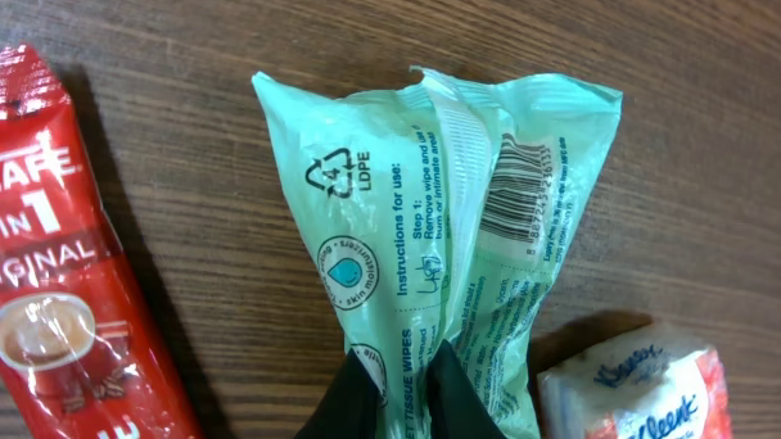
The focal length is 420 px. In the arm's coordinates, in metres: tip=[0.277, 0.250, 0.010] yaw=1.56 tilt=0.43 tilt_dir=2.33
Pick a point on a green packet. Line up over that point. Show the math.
Green packet: at (441, 170)
Going straight down, the gripper lands at: (403, 359)
Error right in the image ≈ 0.006 m
Error up in the image ≈ 0.044 m
Image right, in the arm's axes = (cos(yaw), sin(yaw)) = (cos(1.56), sin(1.56)) = (0.011, 1.000)
Image up, in the arm's axes = (-sin(yaw), cos(yaw)) = (-1.000, 0.011)
Move = error right * image right + error up * image up = 0.006 * (0.011, 1.000) + 0.044 * (-1.000, 0.011) = (-0.044, 0.006) m
Target = tip + move = (0.277, 0.250) + (-0.044, 0.006) = (0.233, 0.256) m
Length of the move = sqrt((-0.044)^2 + 0.006^2) = 0.044 m
Already lined up (within 0.02 m)? 0.044 >= 0.02, so no
